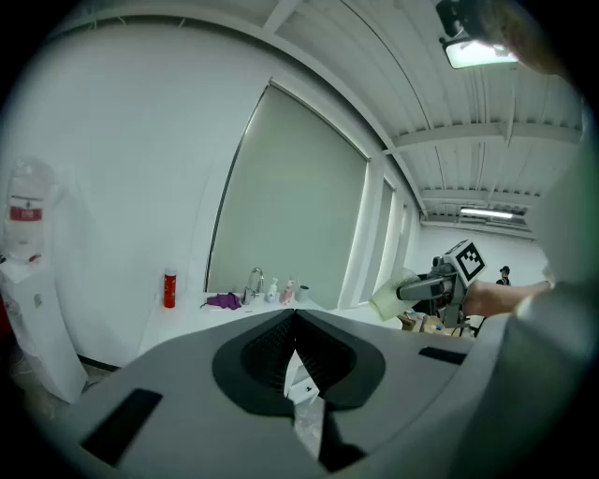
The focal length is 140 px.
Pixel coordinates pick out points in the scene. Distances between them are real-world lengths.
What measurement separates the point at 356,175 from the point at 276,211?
1.090 metres

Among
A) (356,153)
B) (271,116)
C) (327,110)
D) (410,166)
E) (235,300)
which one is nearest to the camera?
(235,300)

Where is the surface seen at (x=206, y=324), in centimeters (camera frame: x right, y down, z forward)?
(-43.0, 39.3, 53.3)

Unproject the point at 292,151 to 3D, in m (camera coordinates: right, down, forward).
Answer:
(-0.049, -0.727, 1.037)

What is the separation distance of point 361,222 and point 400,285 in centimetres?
148.4

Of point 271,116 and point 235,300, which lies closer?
point 235,300

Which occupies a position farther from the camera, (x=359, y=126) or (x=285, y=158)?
(x=359, y=126)

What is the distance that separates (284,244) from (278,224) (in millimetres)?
166

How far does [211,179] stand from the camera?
2.082ft

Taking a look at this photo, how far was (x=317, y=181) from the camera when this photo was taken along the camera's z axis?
47.79 inches

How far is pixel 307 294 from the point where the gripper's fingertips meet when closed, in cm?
103.6

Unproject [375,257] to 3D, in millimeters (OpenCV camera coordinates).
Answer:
(1173, 267, 1984)

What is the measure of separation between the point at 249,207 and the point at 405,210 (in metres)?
2.790

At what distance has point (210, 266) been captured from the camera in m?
0.849

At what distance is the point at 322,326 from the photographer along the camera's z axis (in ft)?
0.246

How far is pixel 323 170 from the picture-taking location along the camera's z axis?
4.042 feet

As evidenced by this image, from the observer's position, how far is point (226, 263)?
2.983 ft

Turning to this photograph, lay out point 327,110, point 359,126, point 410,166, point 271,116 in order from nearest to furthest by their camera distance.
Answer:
point 271,116 → point 327,110 → point 359,126 → point 410,166

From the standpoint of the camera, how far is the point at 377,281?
215.3 cm

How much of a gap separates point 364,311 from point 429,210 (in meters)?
2.913

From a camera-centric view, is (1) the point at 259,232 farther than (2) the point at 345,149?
No

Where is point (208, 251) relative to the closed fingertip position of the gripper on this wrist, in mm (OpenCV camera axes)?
(-496, 6, 578)

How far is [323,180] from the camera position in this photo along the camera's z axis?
1247 millimetres

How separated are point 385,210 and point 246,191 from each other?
2015mm

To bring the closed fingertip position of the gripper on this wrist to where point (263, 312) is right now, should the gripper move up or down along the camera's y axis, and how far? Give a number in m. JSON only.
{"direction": "down", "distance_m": 0.375}

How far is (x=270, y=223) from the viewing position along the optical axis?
1043mm

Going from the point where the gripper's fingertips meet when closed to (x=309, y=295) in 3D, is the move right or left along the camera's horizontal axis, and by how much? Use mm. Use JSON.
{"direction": "right", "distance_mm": 100}
